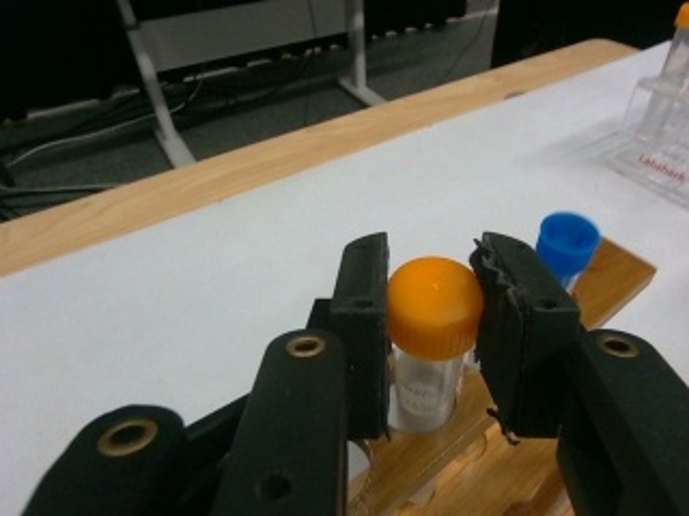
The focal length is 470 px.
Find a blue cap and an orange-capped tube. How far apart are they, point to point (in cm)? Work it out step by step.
Blue cap: at (569, 233), depth ≈ 13.2 cm
Orange-capped tube: at (431, 289), depth ≈ 8.7 cm
Gap across the image ≈ 4.5 cm
Depth gap = 13.2 - 8.7 = 4.5 cm
Straight-line distance = sqrt(gap across the image^2 + depth gap^2) = sqrt(4.5^2 + 4.5^2) = 6.4 cm
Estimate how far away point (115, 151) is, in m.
1.583
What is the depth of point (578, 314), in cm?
7.3
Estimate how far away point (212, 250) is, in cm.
30.6
